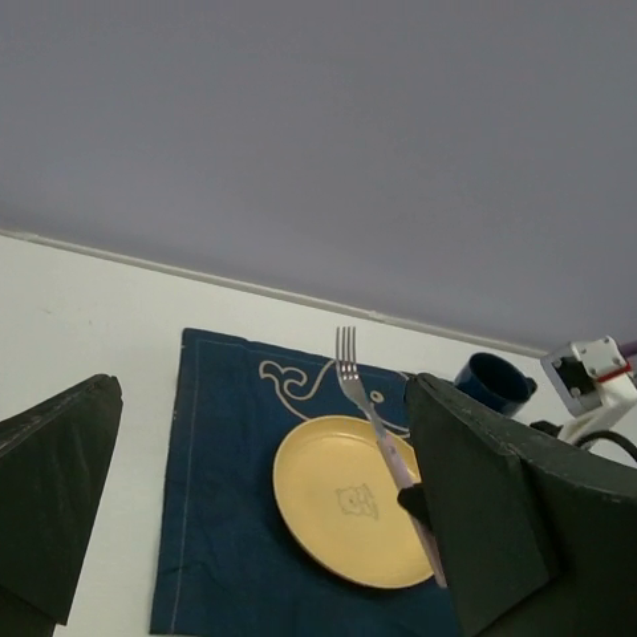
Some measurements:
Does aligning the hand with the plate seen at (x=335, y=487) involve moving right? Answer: yes
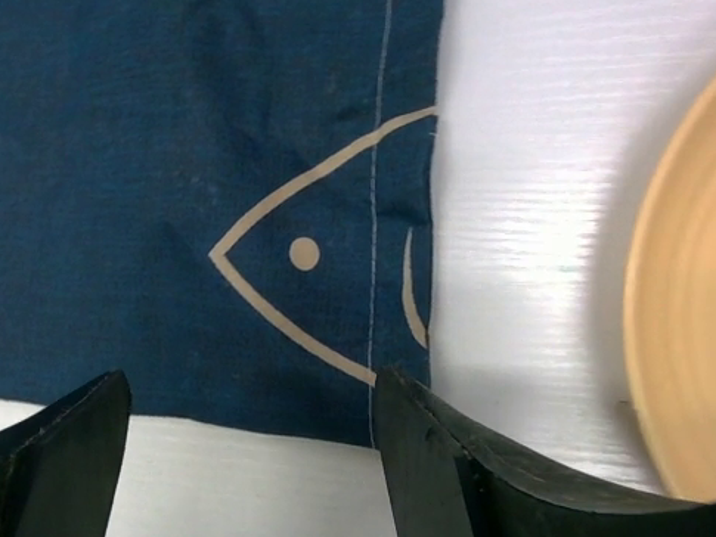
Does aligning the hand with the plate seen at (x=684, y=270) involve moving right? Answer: yes
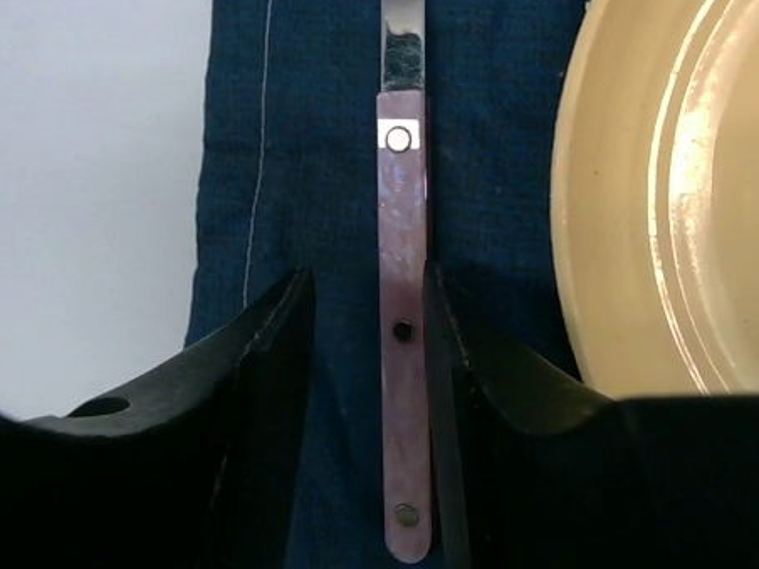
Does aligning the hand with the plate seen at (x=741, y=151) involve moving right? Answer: yes
